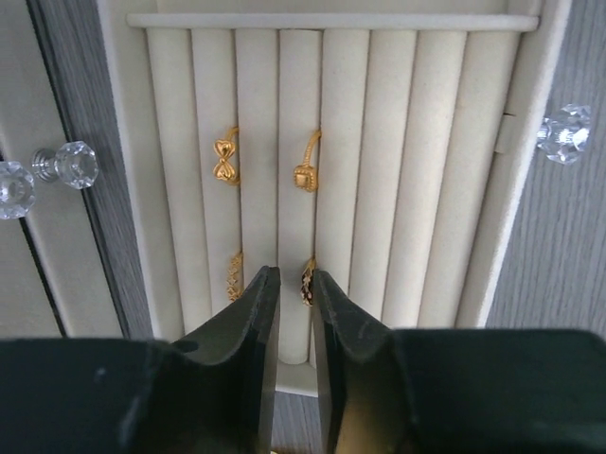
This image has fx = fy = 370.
How far should the hand move laterally to line up with the little crystal knob at column 562, row 136?
Answer: 8.4 centimeters to the right
Where along the depth axis is the little crystal knob at column 562, row 136, counting from the camera?
Answer: 11.4 centimeters
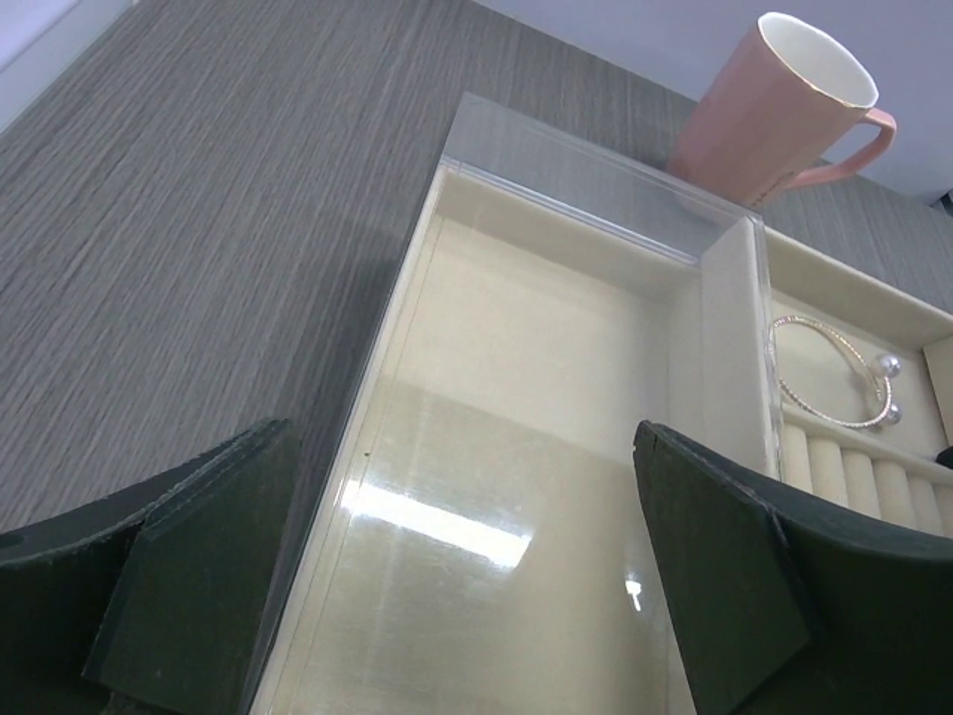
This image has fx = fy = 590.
How far should the hand move laterally to line up with the pink mug?
Answer: 17.8 centimeters to the right
Where along the depth axis is the pink mug, counting from the camera?
Answer: 31.6 centimeters
